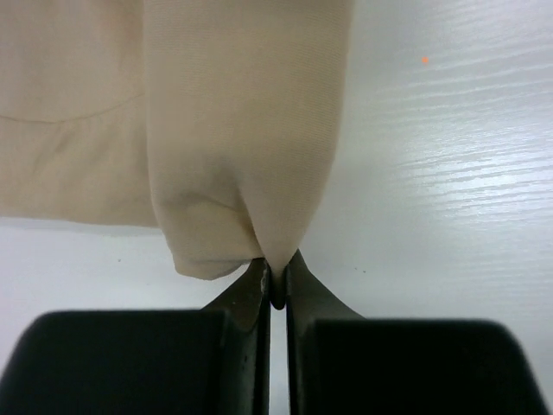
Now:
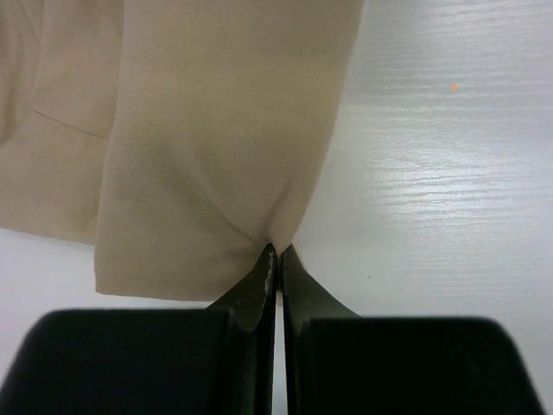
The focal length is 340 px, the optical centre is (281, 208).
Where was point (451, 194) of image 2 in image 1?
[441, 175]
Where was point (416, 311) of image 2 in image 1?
[421, 305]
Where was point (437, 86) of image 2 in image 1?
[409, 61]
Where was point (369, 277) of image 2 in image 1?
[366, 271]
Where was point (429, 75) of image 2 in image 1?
[399, 52]
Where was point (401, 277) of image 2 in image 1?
[399, 269]
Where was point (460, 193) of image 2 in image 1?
[451, 173]
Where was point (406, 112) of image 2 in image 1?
[380, 94]
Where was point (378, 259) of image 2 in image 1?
[373, 252]
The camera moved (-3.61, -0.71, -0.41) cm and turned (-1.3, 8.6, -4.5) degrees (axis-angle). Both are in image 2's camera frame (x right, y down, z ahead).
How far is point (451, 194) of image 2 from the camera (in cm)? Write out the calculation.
Same point in image 1: (441, 175)
Lens distortion: small
Corrected for the turn = (441, 175) rotated by (1.3, -8.6, 4.5) degrees = (385, 179)
Shift in x = 385 - 451 = -66 px
Pixels from centre = 385 - 281 = 104 px
Depth = (focal length × move right - pixels from centre × move ahead) / shift = (340 × (-3.61) - 104 × (-0.41)) / (-66) = (-1227.4 - (-42.64)) / (-66) = -1184.76 / (-66) = 18.0 cm
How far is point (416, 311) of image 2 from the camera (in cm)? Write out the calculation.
Same point in image 1: (421, 305)
Lens distortion: small
Corrected for the turn = (421, 305) rotated by (1.3, -8.6, 4.5) degrees = (357, 301)
Shift in x = 357 - 416 = -59 px
Pixels from centre = 357 - 281 = 76 px
Depth = (focal length × move right - pixels from centre × move ahead) / shift = (340 × (-3.61) - 76 × (-0.41)) / (-59) = (-1227.4 - (-31.16)) / (-59) = -1196.24 / (-59) = 20.3 cm
